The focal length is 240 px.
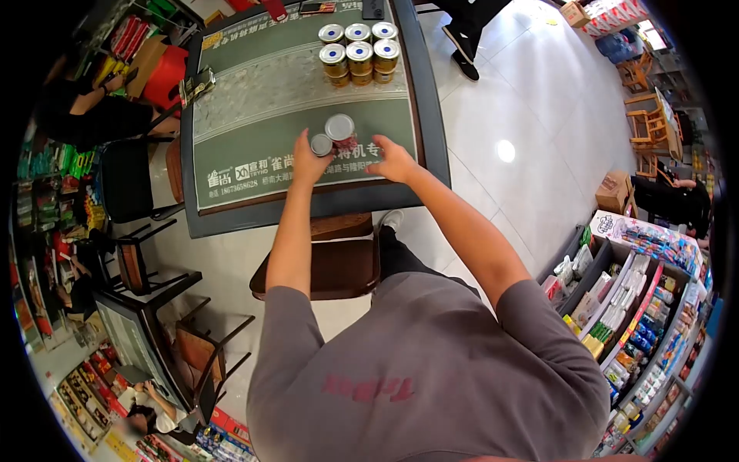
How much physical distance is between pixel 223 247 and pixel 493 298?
1988 mm

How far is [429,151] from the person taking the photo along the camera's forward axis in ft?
2.12

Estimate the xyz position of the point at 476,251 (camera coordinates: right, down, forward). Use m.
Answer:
(0.168, 0.020, 0.341)

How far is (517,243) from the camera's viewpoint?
1.46 m

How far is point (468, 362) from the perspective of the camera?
247mm

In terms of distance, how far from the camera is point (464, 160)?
136.7cm

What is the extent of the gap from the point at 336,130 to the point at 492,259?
1.344 feet

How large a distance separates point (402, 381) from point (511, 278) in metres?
0.21

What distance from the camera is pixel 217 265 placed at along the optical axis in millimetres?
1711

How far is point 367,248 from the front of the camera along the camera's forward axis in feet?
2.43

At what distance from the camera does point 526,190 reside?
138.8 cm

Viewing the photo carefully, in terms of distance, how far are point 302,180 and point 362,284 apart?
0.31m

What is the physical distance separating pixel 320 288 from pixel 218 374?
1249mm

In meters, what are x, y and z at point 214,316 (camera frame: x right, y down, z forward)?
(-1.345, 0.683, 1.664)

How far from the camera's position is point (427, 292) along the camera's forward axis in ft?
1.62

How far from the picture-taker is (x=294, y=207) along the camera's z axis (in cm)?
46.9

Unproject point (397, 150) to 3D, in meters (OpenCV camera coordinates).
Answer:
(0.062, -0.187, 0.476)
